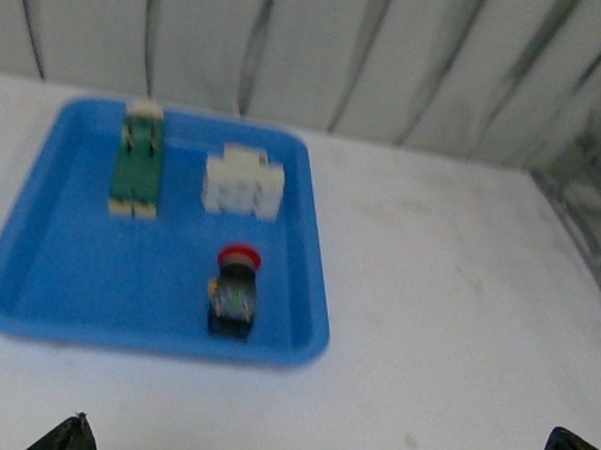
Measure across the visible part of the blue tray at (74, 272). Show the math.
True size ≈ 26.1 cm
Opposite edges: (11, 211), (318, 249)
Apparent size = √((318 - 11)² + (249 - 211)²) = 309 px
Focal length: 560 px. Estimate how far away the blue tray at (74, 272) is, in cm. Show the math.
Distance = focal length × true size / apparent size = 560 × 26.1 / 309 = 47.3 cm
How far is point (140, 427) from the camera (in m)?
0.385
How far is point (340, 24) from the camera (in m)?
0.577
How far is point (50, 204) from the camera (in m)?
0.504
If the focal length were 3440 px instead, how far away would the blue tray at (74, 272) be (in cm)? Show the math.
Distance = focal length × true size / apparent size = 3440 × 26.1 / 309 = 290.6 cm
